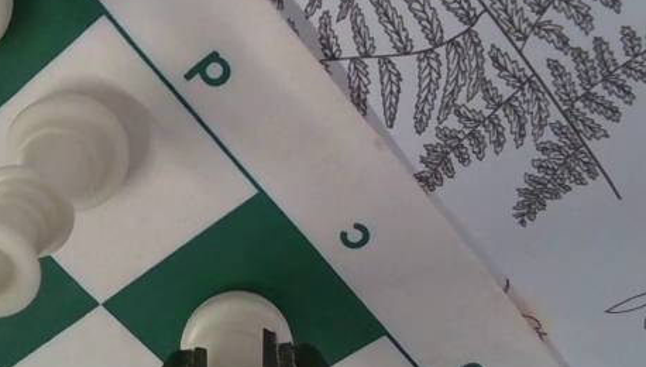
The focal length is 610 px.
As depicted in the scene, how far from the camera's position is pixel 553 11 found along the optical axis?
9.5cm

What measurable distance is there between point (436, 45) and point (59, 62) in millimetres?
58

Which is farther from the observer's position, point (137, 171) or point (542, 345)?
point (542, 345)

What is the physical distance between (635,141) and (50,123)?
0.301ft

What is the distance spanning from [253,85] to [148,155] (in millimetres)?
21

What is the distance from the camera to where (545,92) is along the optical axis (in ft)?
0.327

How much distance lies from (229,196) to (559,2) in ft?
0.191

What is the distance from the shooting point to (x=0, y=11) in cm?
8.0

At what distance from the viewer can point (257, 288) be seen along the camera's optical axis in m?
0.108

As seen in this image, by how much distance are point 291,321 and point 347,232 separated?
2.0 cm

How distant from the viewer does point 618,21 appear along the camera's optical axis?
96 millimetres

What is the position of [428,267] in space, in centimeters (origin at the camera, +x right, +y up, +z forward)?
(1.8, -1.4, 10.9)

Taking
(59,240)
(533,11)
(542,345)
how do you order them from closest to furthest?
(59,240), (533,11), (542,345)

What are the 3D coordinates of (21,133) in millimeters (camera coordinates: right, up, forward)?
(-45, 7, 85)

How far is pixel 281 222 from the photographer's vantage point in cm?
10.3

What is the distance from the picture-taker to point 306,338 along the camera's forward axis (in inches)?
4.45

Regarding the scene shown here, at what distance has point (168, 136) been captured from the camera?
3.73 inches

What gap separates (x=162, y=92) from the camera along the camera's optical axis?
0.092 m

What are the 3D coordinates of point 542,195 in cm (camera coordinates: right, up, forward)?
(3.6, -0.2, 10.7)

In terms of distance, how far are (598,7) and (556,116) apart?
0.056 feet

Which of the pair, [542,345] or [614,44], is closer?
[614,44]

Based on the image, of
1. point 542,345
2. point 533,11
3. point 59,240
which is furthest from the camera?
point 542,345
